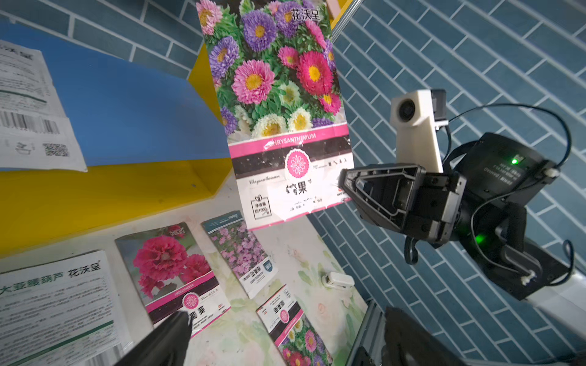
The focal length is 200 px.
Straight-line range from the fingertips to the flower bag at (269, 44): 19 cm.
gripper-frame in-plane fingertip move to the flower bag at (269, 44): 1 cm left and 12 cm up.
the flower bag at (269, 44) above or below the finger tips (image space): Above.
